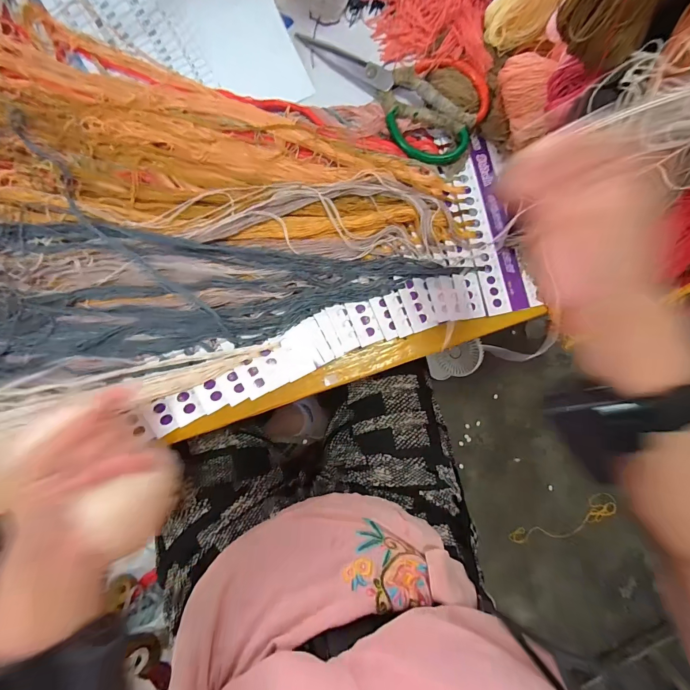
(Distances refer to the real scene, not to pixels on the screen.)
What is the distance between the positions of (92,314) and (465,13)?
0.489 metres

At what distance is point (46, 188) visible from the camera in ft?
1.062

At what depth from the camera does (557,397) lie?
22.7 cm

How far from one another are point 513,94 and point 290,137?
22.5cm

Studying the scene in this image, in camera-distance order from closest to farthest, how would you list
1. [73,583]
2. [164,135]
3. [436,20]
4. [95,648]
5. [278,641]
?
[95,648] → [73,583] → [278,641] → [164,135] → [436,20]

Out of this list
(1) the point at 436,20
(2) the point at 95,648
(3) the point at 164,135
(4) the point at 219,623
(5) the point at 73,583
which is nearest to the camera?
(2) the point at 95,648

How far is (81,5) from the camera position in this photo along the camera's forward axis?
34.0 cm

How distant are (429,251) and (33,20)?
474 mm

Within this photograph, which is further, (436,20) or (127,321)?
(436,20)

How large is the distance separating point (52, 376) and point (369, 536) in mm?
346

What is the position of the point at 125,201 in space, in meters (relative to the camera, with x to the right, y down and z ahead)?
(-0.215, -0.140, 0.337)

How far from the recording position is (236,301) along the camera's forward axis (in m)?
0.348

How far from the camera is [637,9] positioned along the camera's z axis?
0.778 ft

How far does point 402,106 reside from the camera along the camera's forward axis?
37.7cm

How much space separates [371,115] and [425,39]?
0.366 ft

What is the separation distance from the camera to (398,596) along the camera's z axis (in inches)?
11.38

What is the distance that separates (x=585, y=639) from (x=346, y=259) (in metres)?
1.262

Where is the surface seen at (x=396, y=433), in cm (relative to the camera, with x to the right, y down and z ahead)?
(6.4, 11.0, 43.2)

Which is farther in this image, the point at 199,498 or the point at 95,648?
the point at 199,498

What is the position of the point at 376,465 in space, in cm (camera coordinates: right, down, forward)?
(3.8, 14.6, 41.9)

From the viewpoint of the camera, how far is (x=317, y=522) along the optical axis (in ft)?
1.150

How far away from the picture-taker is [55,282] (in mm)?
328

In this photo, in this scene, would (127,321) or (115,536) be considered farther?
(127,321)
